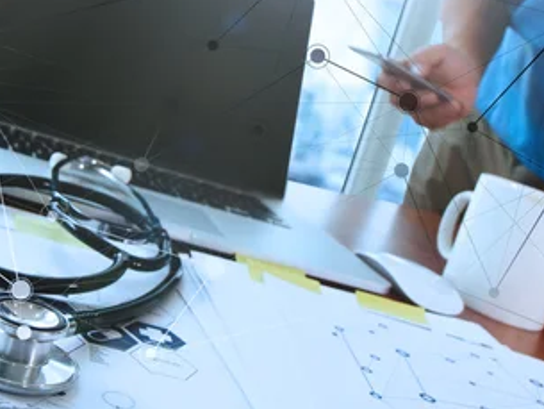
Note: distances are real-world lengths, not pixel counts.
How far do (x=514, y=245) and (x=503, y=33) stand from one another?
133 mm

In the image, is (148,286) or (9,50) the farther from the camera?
(9,50)

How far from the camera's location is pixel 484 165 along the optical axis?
527 mm

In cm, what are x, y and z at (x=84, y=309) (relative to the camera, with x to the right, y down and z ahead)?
(-7, 4, 30)

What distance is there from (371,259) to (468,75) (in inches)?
5.4

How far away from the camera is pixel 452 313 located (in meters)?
0.52

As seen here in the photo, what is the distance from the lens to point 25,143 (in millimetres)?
456

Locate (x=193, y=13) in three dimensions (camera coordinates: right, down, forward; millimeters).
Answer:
(-49, -121, 497)

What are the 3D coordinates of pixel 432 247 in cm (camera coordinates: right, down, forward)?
(12, 3, 60)

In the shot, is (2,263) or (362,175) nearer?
(2,263)

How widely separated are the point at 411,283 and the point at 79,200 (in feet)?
0.76

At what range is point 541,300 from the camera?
551mm

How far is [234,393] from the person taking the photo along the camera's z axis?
0.95ft

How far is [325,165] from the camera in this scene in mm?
500

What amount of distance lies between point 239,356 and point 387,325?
0.45 feet

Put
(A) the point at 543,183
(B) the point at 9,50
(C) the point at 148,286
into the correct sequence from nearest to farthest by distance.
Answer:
(C) the point at 148,286
(B) the point at 9,50
(A) the point at 543,183

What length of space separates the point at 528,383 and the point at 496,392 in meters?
0.04

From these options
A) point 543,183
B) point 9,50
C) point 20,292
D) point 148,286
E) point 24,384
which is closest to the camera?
point 24,384

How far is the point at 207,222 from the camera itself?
479 mm

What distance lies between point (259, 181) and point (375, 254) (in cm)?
9

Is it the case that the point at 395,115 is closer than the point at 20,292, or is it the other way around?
the point at 20,292

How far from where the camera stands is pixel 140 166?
0.52 m

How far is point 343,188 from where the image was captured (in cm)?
52
